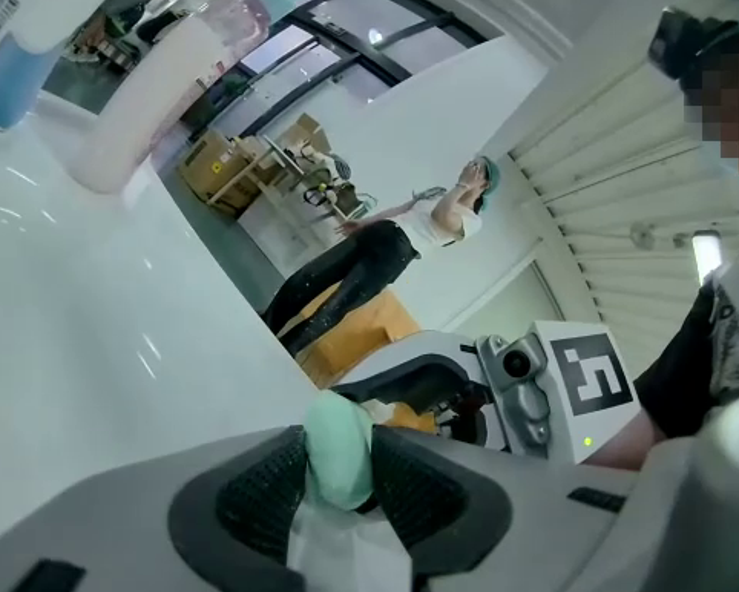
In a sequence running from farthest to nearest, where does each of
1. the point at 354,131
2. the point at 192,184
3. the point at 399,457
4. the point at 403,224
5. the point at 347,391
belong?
the point at 354,131
the point at 192,184
the point at 403,224
the point at 347,391
the point at 399,457

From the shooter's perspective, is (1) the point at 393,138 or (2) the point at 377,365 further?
(1) the point at 393,138

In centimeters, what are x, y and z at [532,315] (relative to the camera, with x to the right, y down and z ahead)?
(182.7, 18.7, 237.3)

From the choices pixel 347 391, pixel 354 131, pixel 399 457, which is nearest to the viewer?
pixel 399 457

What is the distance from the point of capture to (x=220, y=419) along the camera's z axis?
0.136 m

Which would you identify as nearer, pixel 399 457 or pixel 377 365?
pixel 399 457

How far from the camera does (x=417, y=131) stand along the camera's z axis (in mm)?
2057

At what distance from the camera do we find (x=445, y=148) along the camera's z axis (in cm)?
208.5

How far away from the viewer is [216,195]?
1534 millimetres

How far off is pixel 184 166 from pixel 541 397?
2303mm

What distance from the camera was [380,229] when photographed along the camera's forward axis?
1045 millimetres

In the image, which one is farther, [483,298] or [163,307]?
[483,298]

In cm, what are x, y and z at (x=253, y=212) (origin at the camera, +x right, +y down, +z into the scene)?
(-104.7, -79.4, 192.7)

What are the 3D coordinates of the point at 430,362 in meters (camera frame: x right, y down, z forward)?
(0.044, 0.047, 0.161)

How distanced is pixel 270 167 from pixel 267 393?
2.100m

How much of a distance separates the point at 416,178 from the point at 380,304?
1.236 metres

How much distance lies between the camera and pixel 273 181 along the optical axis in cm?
190.0

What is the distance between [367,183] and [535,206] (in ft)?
5.733

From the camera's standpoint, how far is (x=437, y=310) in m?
2.269

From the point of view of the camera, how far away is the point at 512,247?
2.222 metres

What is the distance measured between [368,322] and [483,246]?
1.362 metres

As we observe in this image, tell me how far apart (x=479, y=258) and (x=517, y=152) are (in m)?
1.148

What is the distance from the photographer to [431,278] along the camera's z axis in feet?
7.287
